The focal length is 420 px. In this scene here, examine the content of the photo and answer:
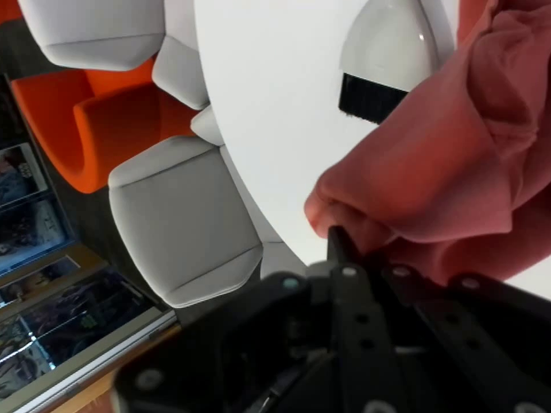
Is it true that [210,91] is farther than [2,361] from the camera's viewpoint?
No

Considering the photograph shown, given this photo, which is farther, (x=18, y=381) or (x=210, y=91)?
(x=18, y=381)

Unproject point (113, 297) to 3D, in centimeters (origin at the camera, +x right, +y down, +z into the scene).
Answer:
(-160.3, 90.6, 415.0)

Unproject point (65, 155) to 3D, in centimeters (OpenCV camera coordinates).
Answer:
(-98.5, -23.8, 197.2)

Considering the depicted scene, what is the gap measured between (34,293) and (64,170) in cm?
305.5

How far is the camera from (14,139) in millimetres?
5054

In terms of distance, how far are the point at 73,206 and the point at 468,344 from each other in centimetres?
534.0

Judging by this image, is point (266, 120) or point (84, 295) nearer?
point (266, 120)

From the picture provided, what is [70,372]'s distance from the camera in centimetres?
320.4

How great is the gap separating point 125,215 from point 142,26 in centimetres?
61.1

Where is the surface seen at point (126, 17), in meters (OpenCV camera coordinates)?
(-0.462, -0.587, 1.307)

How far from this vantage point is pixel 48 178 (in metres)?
5.275

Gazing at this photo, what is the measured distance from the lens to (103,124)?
1.572m

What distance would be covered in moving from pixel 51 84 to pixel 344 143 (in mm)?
1861

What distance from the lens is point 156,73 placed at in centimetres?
135.4

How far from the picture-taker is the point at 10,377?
338.9 centimetres

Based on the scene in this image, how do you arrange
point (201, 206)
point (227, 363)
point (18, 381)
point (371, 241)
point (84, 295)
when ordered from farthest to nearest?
point (84, 295)
point (18, 381)
point (201, 206)
point (371, 241)
point (227, 363)

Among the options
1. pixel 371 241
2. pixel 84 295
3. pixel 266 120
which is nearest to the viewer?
pixel 371 241

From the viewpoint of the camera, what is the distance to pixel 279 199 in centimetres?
86.7

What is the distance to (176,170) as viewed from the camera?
1.353 metres

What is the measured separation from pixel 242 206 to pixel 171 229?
9.70 inches

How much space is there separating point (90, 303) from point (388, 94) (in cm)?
422.1

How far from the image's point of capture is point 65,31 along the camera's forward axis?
1207 millimetres
